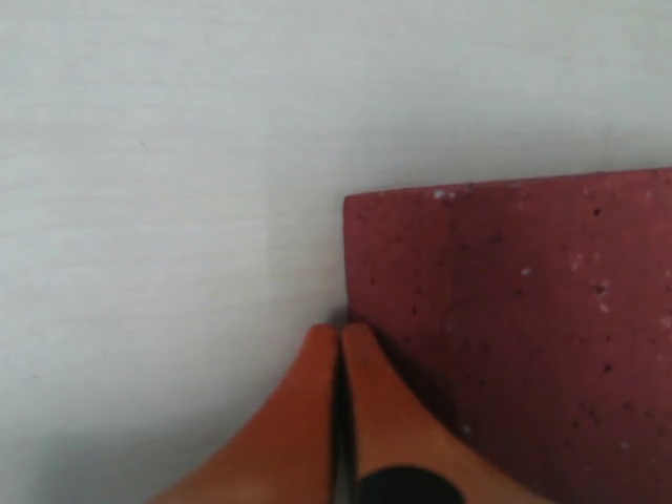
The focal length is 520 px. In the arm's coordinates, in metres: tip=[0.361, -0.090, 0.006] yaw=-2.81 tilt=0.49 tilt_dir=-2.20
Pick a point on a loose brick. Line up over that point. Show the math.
Loose brick: pixel (525, 336)
Going straight down, the gripper lands at: (322, 351)
Gap right in the picture ≈ 0.018 m
Gap up in the picture ≈ 0.015 m
Picture right, in the arm's axes = (cos(yaw), sin(yaw)) = (cos(-2.81), sin(-2.81)) = (-0.946, -0.326)
Picture up, in the arm's axes = (-sin(yaw), cos(yaw)) = (0.326, -0.946)
Move = gap right × picture right + gap up × picture up = 0.018 × (-0.946, -0.326) + 0.015 × (0.326, -0.946) = (-0.012, -0.020) m
Target = tip + move = (0.361, -0.090) + (-0.012, -0.020) = (0.349, -0.110) m
Length of the move = √((-0.012)² + (-0.020)²) = 0.023 m
Lined up to begin with (within 0.02 m)? 0.023 ≥ 0.02, so no
